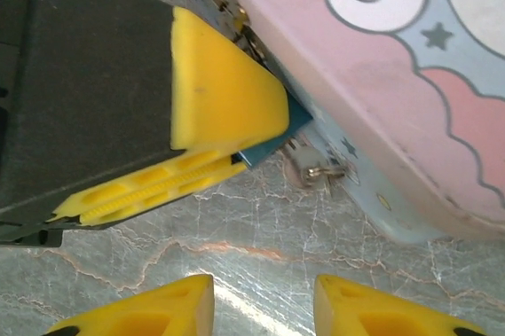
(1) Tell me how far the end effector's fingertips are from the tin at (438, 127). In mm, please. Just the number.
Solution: 60
